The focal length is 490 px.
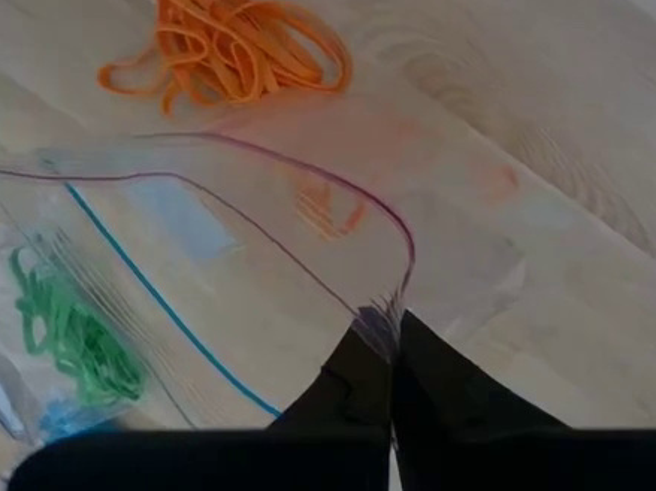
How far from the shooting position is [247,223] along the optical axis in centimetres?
29.5

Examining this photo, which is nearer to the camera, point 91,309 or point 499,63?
point 499,63

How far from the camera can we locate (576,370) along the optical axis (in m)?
0.284

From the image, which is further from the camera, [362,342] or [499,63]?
[499,63]

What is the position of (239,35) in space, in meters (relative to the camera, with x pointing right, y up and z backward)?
(-0.045, 0.108, -0.248)

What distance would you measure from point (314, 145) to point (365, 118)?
32mm

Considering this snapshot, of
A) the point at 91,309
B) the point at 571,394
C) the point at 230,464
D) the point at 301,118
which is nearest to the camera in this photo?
the point at 230,464

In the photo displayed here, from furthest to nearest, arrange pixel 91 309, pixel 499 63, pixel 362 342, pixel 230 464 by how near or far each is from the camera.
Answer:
pixel 91 309
pixel 499 63
pixel 362 342
pixel 230 464

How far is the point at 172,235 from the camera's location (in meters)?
0.309

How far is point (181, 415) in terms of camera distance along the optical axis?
1.180ft

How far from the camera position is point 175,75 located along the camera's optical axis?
0.890ft

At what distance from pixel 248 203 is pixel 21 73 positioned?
6.12 inches

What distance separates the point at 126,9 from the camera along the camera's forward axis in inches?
10.49

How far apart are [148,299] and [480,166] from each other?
0.229 m

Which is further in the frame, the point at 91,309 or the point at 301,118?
the point at 91,309

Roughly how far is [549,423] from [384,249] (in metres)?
0.223

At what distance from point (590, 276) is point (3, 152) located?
364 mm

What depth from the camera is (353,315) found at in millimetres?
302

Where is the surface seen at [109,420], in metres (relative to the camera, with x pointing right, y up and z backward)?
(-0.164, -0.132, -0.369)

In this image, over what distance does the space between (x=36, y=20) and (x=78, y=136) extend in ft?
0.218

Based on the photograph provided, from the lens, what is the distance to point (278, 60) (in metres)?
0.255

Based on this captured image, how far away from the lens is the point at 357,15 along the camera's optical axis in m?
0.243

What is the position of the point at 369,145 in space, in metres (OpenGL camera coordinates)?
(0.023, 0.055, -0.264)
